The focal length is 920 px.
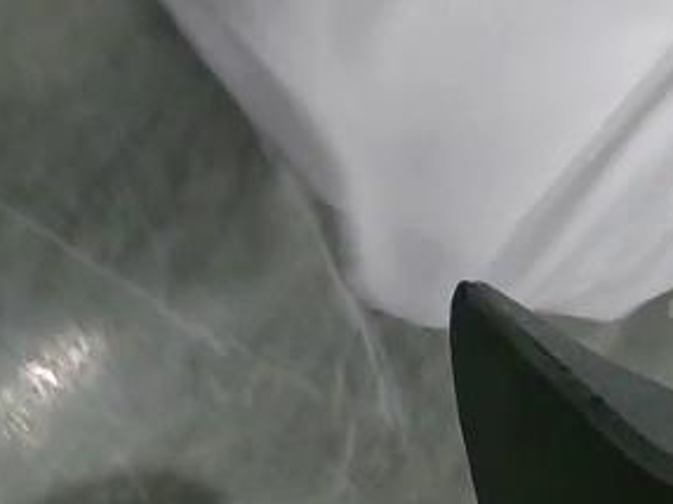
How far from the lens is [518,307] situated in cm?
13.1

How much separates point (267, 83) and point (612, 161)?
93mm

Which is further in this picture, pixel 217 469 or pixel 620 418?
pixel 217 469

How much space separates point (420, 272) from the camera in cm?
22.9

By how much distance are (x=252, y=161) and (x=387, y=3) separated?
47mm

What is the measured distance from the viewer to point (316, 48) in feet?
0.676

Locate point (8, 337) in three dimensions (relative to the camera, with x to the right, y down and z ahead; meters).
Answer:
(-0.073, 0.019, 0.201)

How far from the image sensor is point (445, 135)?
22.2cm

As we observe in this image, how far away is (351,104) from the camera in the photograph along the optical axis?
213mm

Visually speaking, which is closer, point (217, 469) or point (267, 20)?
point (267, 20)

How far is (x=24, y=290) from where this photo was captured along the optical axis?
199 millimetres

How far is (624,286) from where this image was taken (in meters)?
0.251

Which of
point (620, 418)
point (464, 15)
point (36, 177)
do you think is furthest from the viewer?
point (464, 15)

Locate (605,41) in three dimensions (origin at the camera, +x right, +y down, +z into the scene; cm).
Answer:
(6.6, -5.2, 23.0)

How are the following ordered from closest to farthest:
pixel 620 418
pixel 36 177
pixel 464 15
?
pixel 620 418
pixel 36 177
pixel 464 15

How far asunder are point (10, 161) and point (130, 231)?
0.031 meters

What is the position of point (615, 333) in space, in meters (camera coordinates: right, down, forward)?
(0.074, 0.021, 0.255)

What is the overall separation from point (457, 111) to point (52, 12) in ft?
0.315

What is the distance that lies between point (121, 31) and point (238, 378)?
0.086 metres

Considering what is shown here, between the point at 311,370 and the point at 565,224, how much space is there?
0.075 meters

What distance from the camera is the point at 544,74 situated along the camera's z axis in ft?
0.744

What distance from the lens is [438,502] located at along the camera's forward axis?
0.251 m

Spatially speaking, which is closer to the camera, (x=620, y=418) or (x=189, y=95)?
(x=620, y=418)
